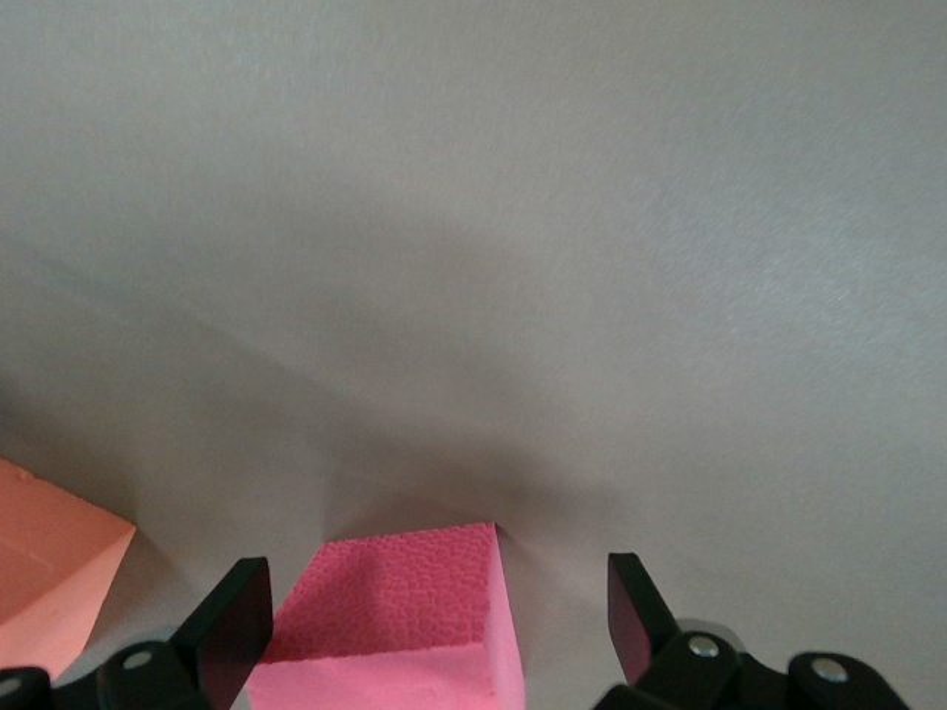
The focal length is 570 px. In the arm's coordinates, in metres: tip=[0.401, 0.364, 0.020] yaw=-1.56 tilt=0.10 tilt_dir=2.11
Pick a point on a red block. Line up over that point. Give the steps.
Red block: pixel (394, 638)
Spot straight below the gripper: (439, 565)
Error right in the image ≈ -0.006 m
Error up in the image ≈ -0.003 m
Image right, in the arm's axes = (cos(yaw), sin(yaw)) = (cos(-1.56), sin(-1.56)) = (0.011, -1.000)
Image up, in the arm's axes = (-sin(yaw), cos(yaw)) = (1.000, 0.011)
Move = error right · image right + error up · image up = -0.006 · (0.011, -1.000) + (-0.003) · (1.000, 0.011) = (-0.003, 0.006) m
Goal = tip + move = (0.401, 0.364) + (-0.003, 0.006) = (0.398, 0.370) m
Distance to move = √((-0.003)² + 0.006²) = 0.007 m
Lined up before the move (within 0.02 m)? 0.007 < 0.02, so yes
